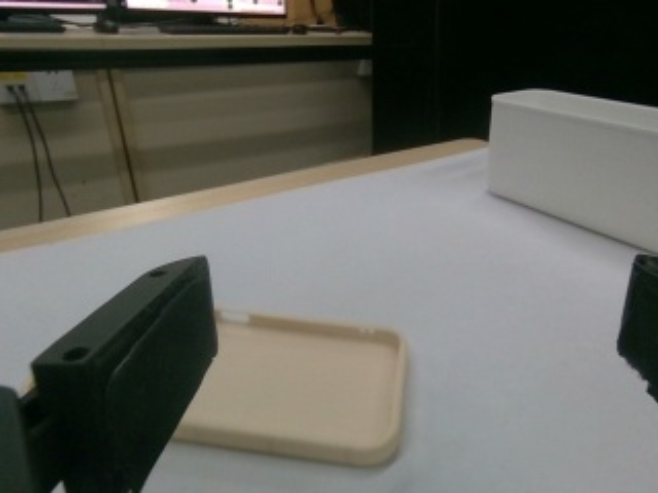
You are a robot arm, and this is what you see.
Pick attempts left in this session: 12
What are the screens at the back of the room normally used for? Displaying things from a computer
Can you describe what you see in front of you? I see a table with a pale covering, with a shallow beige phone case lying between my dark gripper fingers. A long white box stands on the right side of the table. In the background there is a desk with screens on it, and some cables hang from a wall socket on the left.
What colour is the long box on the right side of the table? White
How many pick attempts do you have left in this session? 12 pick attempts
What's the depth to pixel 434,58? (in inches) About 52.3 inches.
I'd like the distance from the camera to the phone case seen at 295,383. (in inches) About 8.8 inches.
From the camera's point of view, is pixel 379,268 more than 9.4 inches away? Yes.
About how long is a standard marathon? About 42 kilometres
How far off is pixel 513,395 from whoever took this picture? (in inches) About 8.4 inches.
